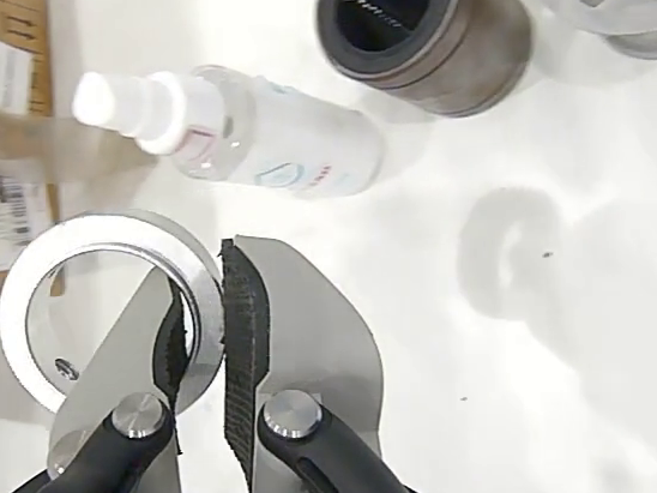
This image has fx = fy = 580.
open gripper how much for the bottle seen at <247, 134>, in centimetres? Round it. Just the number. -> 4
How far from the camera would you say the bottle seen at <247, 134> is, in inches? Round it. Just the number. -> 7
